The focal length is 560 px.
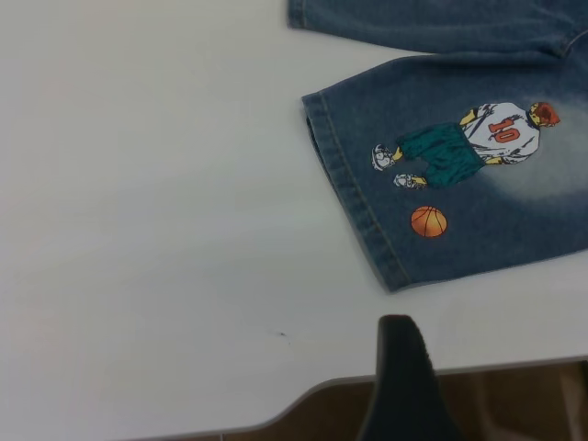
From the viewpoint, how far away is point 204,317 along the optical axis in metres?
0.38

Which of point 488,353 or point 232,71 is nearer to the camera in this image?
point 488,353

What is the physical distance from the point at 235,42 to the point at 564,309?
34.8 cm

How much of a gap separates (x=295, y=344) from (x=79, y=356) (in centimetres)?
14.2

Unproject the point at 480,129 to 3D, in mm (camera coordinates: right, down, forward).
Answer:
(141, -76, 440)

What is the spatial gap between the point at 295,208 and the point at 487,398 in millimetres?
182

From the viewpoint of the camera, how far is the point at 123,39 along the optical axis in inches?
20.59

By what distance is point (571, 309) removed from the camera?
361mm

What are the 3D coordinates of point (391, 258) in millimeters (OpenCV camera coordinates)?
(63, 22, 388)

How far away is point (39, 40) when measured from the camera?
532 millimetres

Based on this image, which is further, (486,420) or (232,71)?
(232,71)

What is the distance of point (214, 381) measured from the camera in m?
0.36

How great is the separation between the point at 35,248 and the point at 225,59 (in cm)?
22.4

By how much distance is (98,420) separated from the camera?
0.35 metres

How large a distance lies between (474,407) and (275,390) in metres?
0.12

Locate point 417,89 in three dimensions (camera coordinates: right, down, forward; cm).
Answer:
(9.6, -11.2, 46.2)

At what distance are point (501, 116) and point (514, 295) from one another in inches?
6.04

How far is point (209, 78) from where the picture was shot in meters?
0.49

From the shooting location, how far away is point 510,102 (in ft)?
1.48

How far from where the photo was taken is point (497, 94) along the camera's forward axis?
0.46 metres
